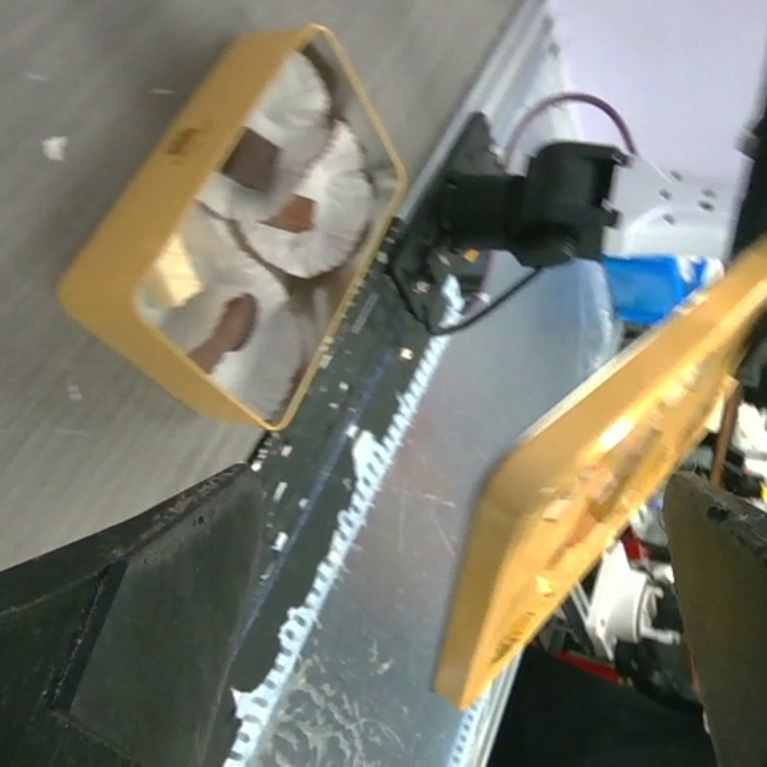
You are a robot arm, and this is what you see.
(1) How far ahead, along the approach direction, is the box at x=219, y=315 from the gripper fingers?
A: 17 cm
B: 26 cm
Solution: A
(2) Which way should the end effector shift to line up with the box at x=219, y=315, left or right?
A: right
B: left
Solution: B
